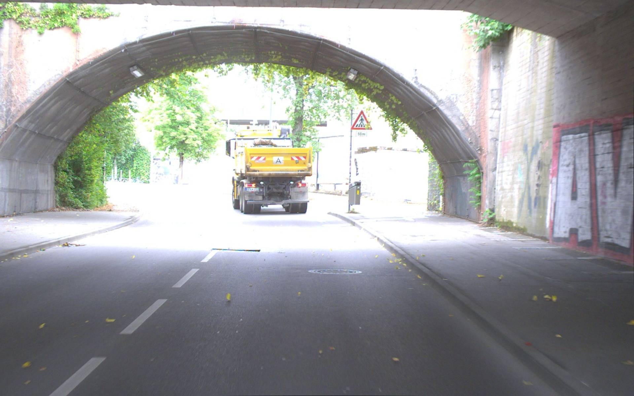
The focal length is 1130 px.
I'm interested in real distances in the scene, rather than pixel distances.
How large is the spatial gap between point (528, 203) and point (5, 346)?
65.1ft

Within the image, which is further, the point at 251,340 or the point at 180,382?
the point at 251,340

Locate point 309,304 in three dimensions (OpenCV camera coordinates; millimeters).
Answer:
(-64, 1316, 13592)

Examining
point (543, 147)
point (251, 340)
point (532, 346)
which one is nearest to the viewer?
point (532, 346)

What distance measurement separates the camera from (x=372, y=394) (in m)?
8.11

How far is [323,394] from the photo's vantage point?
803 centimetres

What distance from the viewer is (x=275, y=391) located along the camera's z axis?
8.08 m

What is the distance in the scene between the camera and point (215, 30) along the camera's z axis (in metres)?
32.6

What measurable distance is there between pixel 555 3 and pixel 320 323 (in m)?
10.5

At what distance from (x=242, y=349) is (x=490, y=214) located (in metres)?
23.0

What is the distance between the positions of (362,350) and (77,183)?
32.4 m

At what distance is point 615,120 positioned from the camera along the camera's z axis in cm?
1983

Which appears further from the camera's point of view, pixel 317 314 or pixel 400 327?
pixel 317 314

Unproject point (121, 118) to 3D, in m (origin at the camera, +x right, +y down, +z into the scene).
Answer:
(-7.69, -2.99, 44.99)

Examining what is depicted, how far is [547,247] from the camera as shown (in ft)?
75.1

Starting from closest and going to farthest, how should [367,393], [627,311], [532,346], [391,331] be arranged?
[367,393] → [532,346] → [391,331] → [627,311]

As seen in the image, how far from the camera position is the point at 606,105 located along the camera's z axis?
20.5m

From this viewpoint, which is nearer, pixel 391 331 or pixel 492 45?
pixel 391 331

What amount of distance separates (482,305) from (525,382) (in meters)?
4.18

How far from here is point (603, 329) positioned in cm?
1089

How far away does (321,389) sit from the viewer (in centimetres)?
828

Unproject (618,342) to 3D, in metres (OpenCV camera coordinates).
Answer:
(2.72, 1.32, 10.14)

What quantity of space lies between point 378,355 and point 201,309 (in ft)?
11.7
